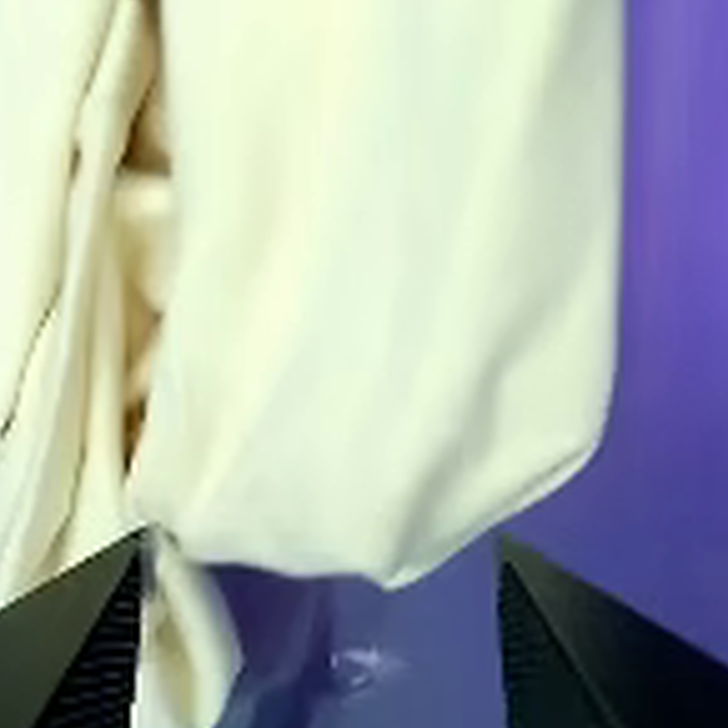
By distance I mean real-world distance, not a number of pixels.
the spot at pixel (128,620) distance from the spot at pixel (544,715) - 0.06 metres.
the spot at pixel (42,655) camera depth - 0.12 metres.
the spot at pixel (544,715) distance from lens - 0.14 metres.
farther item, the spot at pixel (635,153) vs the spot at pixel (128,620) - The spot at pixel (635,153).
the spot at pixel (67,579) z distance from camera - 0.14 metres.
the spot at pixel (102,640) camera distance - 0.14 metres.
